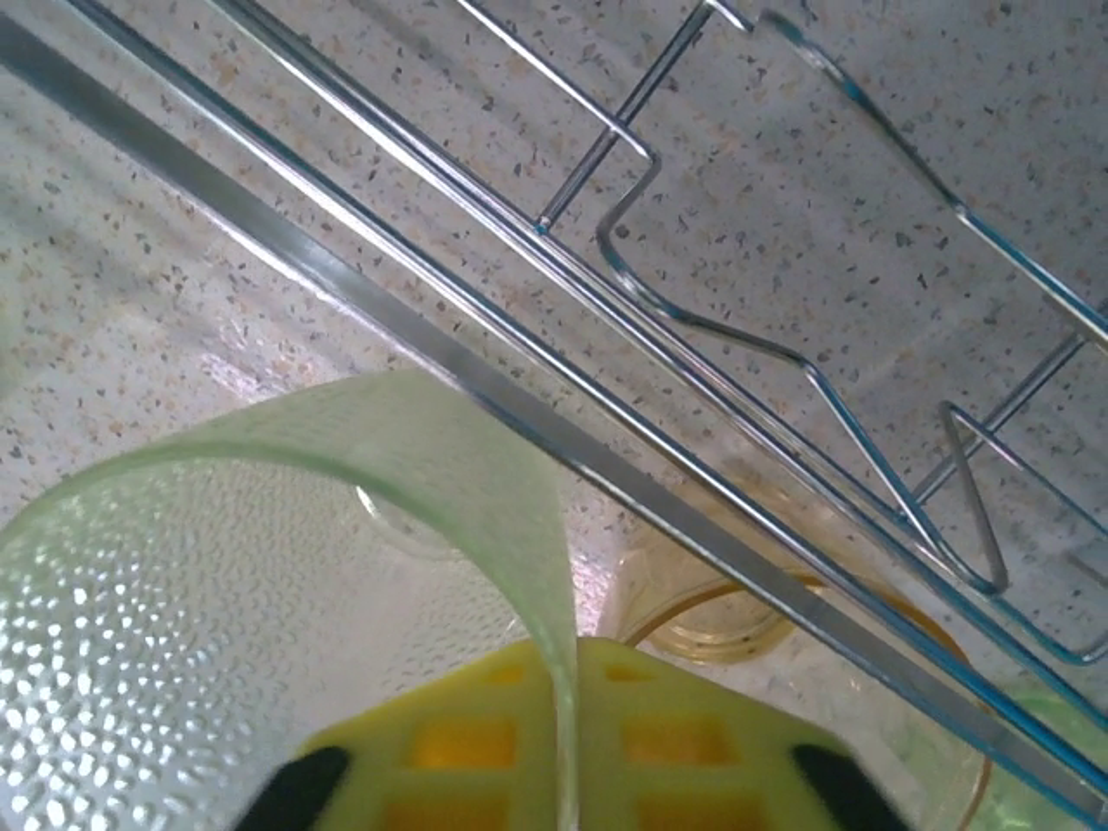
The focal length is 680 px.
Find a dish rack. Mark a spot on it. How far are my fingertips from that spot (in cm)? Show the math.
Where the fingertips would meet: at (566, 674), depth ≈ 9.3 cm
Dish rack: at (613, 293), depth ≈ 17.9 cm
Ahead = object depth − fingertip depth = 17.9 − 9.3 = 8.6 cm
Right of the fingertips ≈ 1.4 cm
Down from the fingertips ≈ -6.9 cm
Total distance = √(ahead² + right² + down²) = √(8.6² + 1.4² + (-6.9)²) = 11.1 cm
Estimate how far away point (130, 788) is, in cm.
10.4
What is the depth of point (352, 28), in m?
0.167
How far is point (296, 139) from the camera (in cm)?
17.5
